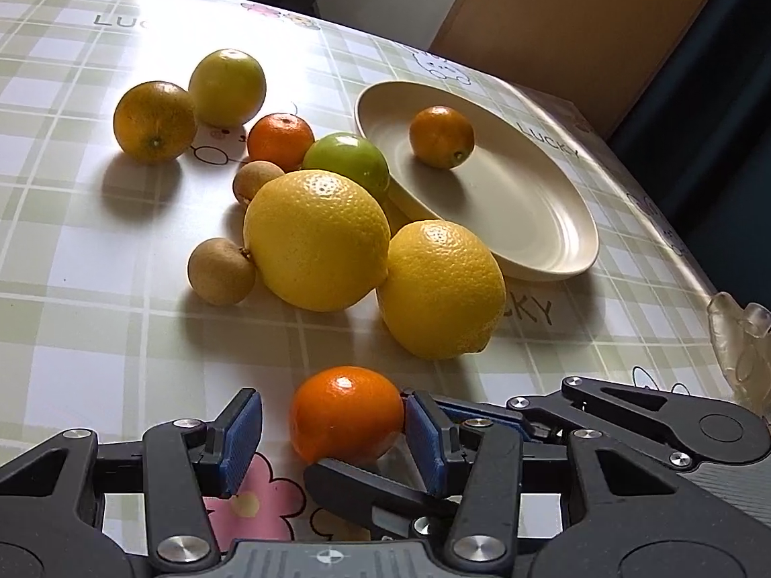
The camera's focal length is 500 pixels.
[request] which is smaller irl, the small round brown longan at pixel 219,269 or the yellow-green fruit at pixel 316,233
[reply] the small round brown longan
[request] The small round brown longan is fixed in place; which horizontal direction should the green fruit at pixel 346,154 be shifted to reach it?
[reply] left
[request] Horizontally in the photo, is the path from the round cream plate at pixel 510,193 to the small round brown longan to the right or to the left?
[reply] left
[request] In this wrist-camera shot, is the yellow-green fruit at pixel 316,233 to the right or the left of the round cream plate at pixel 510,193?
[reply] left
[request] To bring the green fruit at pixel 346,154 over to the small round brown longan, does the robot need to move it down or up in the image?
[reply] down
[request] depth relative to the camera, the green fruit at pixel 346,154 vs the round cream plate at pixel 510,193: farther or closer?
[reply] closer
